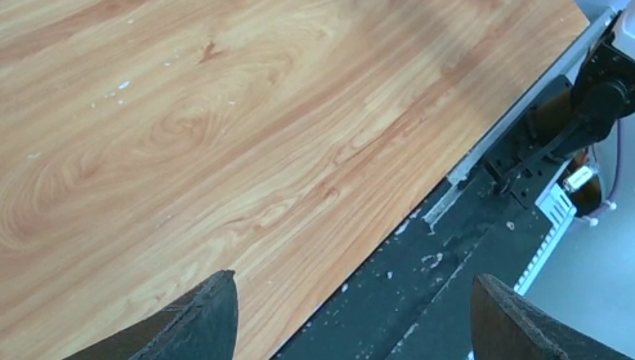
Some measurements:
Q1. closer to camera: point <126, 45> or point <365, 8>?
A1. Point <126, 45>.

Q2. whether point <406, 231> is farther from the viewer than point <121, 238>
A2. Yep.

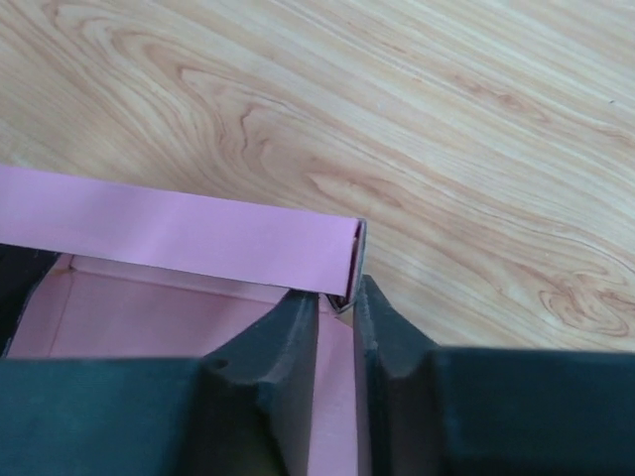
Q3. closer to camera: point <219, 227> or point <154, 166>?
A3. Point <219, 227>.

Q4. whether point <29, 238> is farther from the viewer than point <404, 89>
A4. Nope.

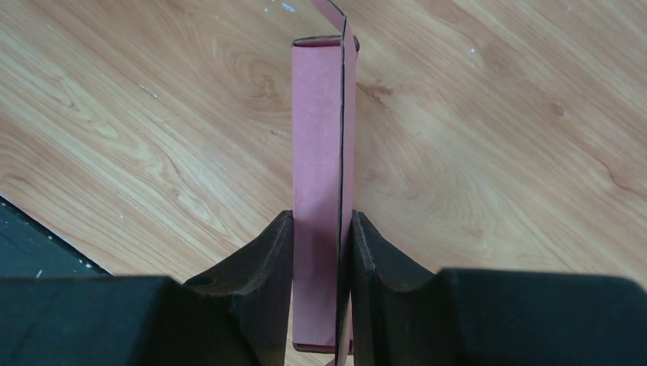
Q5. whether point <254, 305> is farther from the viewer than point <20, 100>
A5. Nope.

